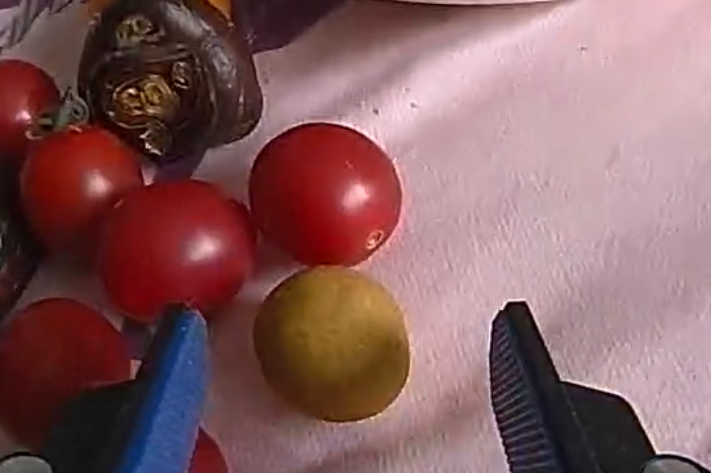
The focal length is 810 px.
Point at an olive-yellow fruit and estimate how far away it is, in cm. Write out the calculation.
Pixel: (330, 343)
Endpoints: (313, 269), (351, 422)
Size in the image = sqrt((351 - 313)**2 + (422 - 269)**2) = 158 px
Physical size ~ 2.8 cm
Depth = focal length * physical size / size in the image = 810 * 2.8 / 158 = 14.4 cm
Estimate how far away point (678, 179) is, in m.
0.163
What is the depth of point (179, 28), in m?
0.174
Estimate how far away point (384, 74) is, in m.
0.197
